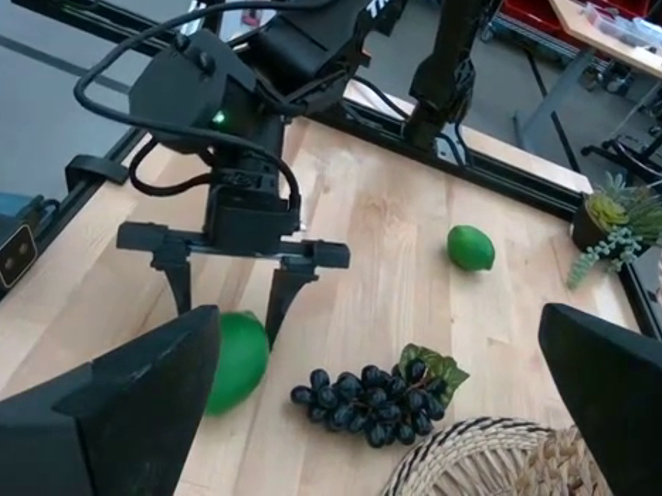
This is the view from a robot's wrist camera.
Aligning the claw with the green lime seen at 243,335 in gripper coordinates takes 3.2 inches left and 5.4 inches down.
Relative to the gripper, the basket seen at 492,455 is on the right.
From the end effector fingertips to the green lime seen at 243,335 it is 10.5 inches.
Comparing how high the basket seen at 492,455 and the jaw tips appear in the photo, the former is lower.
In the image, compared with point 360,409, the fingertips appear higher.
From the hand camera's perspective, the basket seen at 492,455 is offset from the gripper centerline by 11.0 inches down.
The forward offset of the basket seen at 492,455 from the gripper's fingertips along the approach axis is 9.1 inches.
